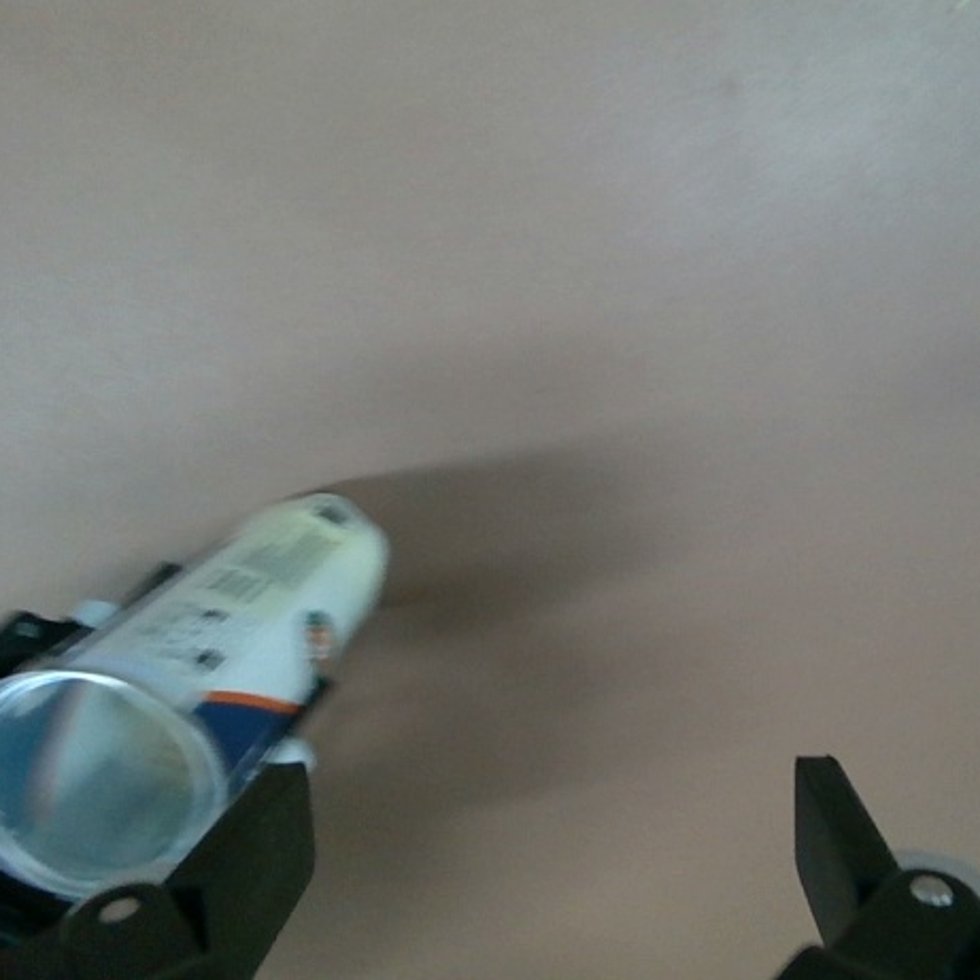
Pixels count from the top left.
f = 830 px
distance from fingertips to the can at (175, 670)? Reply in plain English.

The can at (175, 670) lies roughly 14.8 cm from the fingertips.

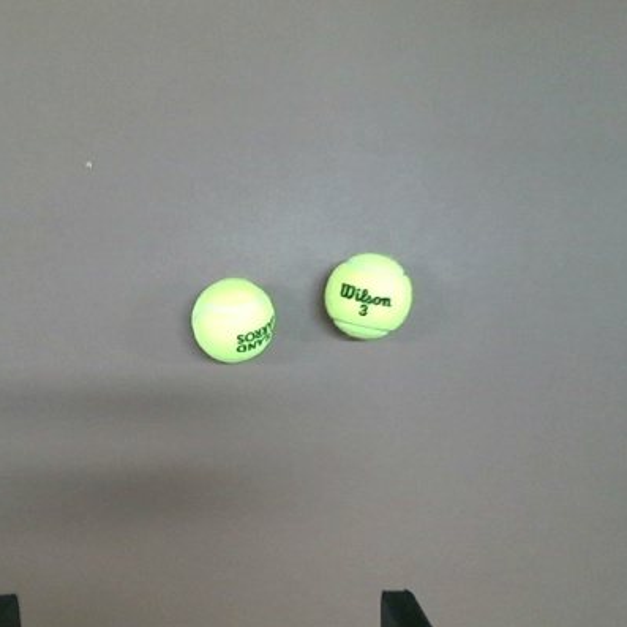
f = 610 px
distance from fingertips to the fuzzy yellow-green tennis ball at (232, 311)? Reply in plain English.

The fuzzy yellow-green tennis ball at (232, 311) lies roughly 32.8 cm from the fingertips.

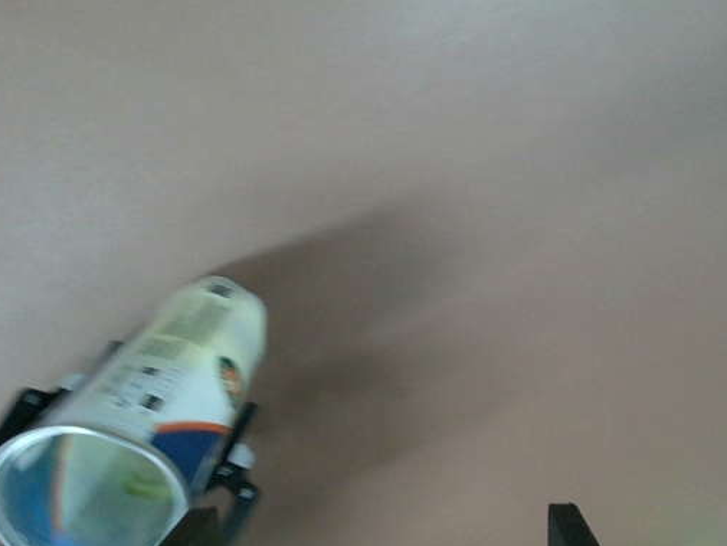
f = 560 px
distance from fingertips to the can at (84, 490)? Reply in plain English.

The can at (84, 490) lies roughly 17.0 cm from the fingertips.

